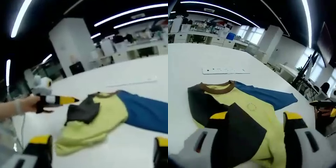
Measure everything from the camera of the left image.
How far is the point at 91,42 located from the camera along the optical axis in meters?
3.382

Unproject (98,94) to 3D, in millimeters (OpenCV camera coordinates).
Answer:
(80, 58, 517)

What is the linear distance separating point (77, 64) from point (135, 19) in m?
5.033

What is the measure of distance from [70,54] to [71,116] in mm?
2873

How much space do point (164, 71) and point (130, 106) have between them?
0.365 meters

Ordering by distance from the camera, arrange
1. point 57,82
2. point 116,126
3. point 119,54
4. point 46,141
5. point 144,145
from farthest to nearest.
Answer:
point 119,54 → point 57,82 → point 116,126 → point 144,145 → point 46,141

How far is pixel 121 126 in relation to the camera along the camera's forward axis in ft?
0.863

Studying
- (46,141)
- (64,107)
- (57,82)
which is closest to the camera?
(46,141)

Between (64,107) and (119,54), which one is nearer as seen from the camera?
(64,107)

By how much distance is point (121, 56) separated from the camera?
224.1 centimetres

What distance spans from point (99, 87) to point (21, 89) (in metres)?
5.829

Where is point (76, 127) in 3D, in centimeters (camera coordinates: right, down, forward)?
(-2.8, 14.7, 31.2)

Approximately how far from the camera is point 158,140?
2.65 inches

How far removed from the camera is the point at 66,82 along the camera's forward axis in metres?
1.329

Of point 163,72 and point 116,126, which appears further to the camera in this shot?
point 163,72

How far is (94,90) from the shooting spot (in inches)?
25.35

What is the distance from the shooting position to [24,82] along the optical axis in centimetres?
514.7

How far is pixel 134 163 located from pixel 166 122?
0.480ft

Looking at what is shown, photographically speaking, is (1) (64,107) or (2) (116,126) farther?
(1) (64,107)

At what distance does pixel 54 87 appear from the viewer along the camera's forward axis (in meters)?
1.458

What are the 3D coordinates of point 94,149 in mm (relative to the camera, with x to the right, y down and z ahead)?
(23, 183, 228)

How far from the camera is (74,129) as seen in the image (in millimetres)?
302

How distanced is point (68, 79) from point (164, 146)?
1561 millimetres
